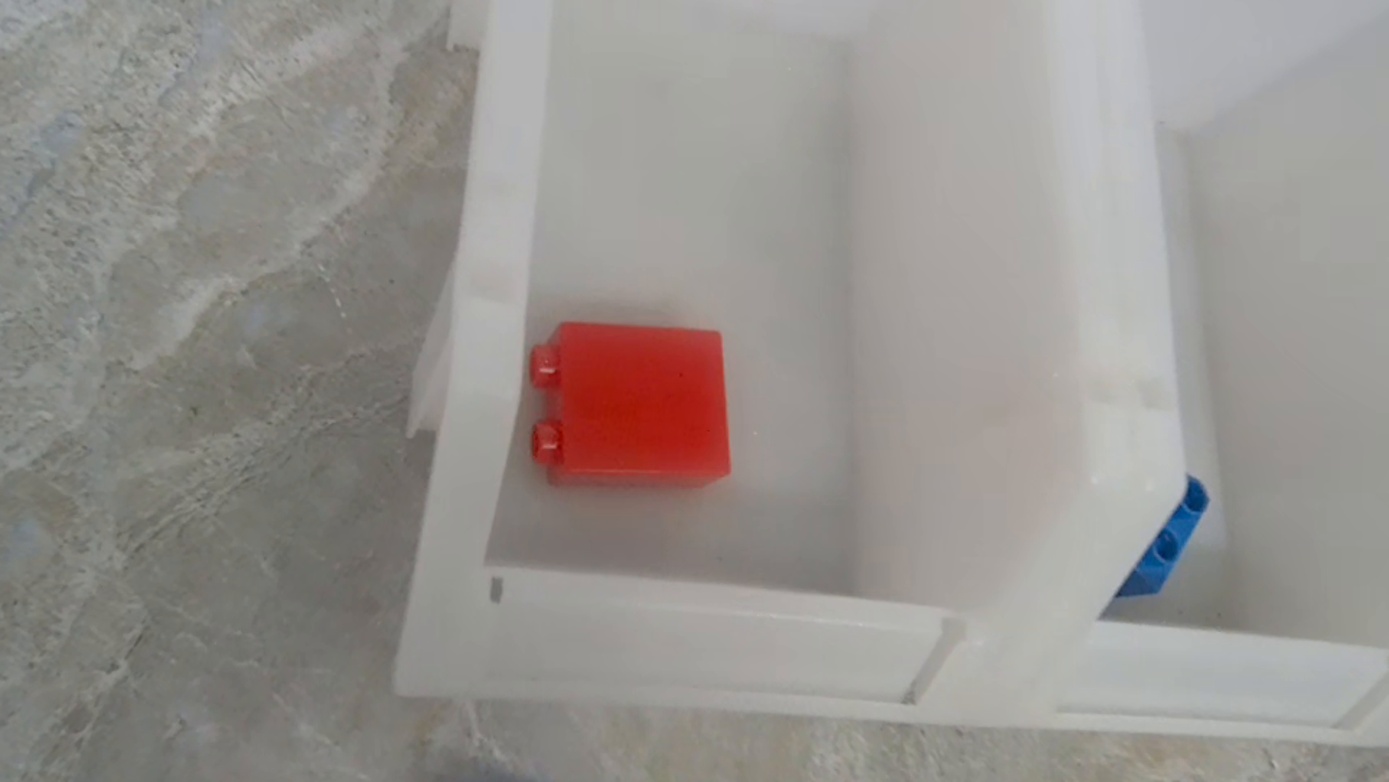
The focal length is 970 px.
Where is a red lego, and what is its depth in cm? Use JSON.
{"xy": [632, 385], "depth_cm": 21.0}
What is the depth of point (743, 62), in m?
0.257
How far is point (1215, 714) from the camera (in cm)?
21.6
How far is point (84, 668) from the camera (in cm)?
18.3
